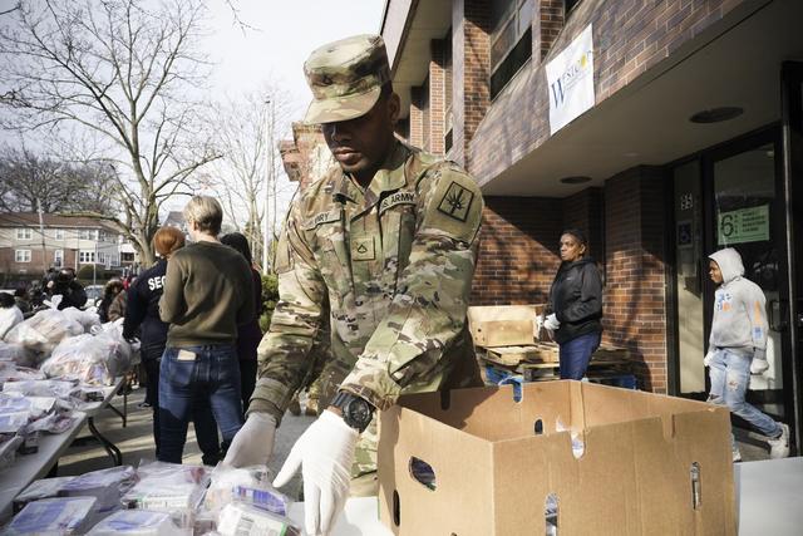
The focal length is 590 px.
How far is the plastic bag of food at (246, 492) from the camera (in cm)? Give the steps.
Edges: (204, 495), (288, 500)
Real size ≈ 18.3 cm
Size in the image = sqrt((288 - 204)^2 + (500 - 495)^2) = 84 px
Distance = focal length * real size / size in the image = 590 * 18.3 / 84 = 128.5 cm
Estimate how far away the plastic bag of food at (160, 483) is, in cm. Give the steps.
Edges: (127, 492), (201, 498)
Real size ≈ 17.2 cm
Size in the image = sqrt((201 - 127)^2 + (498 - 492)^2) = 74 px
Distance = focal length * real size / size in the image = 590 * 17.2 / 74 = 137.1 cm
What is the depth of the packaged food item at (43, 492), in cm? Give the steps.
Edges: (14, 499), (74, 478)
Real size ≈ 15.6 cm
Size in the image = sqrt((74 - 14)^2 + (499 - 478)^2) = 64 px
Distance = focal length * real size / size in the image = 590 * 15.6 / 64 = 143.8 cm
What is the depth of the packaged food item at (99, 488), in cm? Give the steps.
Edges: (59, 493), (137, 474)
Real size ≈ 19.2 cm
Size in the image = sqrt((137 - 59)^2 + (493 - 474)^2) = 80 px
Distance = focal length * real size / size in the image = 590 * 19.2 / 80 = 141.6 cm
